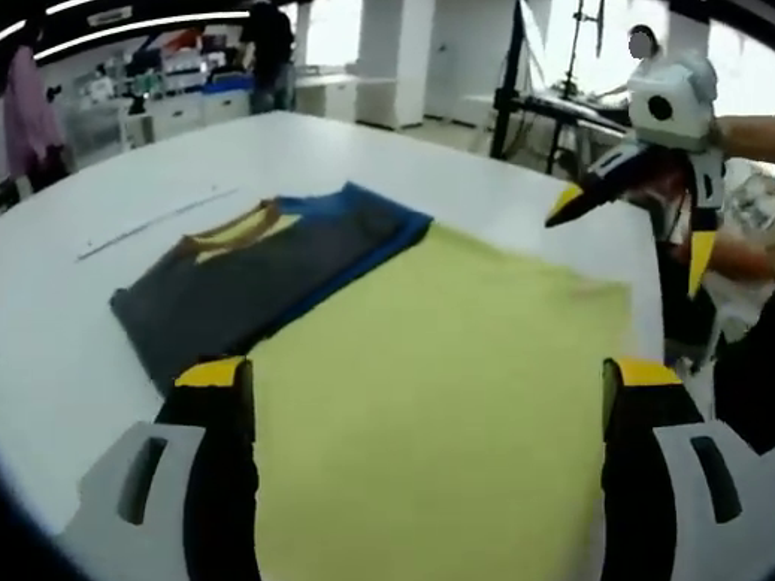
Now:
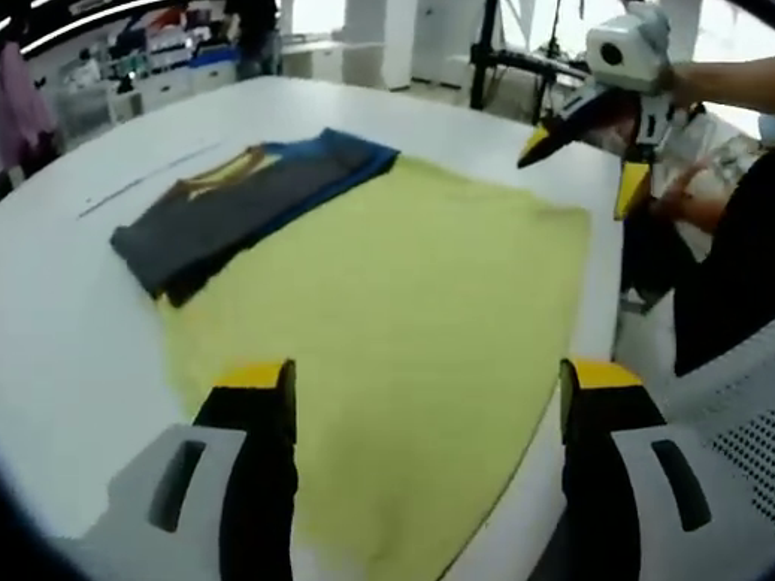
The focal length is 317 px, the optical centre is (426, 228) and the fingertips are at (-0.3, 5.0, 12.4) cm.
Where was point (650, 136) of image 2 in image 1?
[709, 198]
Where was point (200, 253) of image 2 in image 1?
[212, 341]
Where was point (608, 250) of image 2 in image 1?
[649, 331]
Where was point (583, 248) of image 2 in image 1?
[625, 333]
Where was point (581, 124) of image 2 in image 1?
[618, 182]
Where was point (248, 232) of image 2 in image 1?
[267, 319]
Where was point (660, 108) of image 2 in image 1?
[713, 167]
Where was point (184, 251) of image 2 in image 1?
[192, 335]
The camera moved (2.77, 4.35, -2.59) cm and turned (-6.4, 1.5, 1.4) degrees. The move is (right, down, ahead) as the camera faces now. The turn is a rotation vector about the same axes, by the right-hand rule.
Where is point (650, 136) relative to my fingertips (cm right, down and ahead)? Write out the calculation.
In image 1: (709, 198)
Lens distortion: too large to triangulate
Depth by eye ~ 19.8 cm
Right of the camera ~ 17.7 cm
Down from the camera ~ -7.3 cm
From the fingertips = (right, down, depth) - fingertips = (17.7, -7.3, 19.8) - (-0.3, 5.0, 12.4) = (18.0, -12.3, 7.4) cm
Between the fingers? no
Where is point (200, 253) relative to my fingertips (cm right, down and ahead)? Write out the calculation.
In image 1: (212, 341)
Lens distortion: too large to triangulate
Depth by eye ~ 20.6 cm
Right of the camera ~ -18.1 cm
Down from the camera ~ 2.0 cm
From the fingertips = (right, down, depth) - fingertips = (-18.1, 2.0, 20.6) - (-0.3, 5.0, 12.4) = (-17.8, -3.0, 8.2) cm
Between the fingers? no
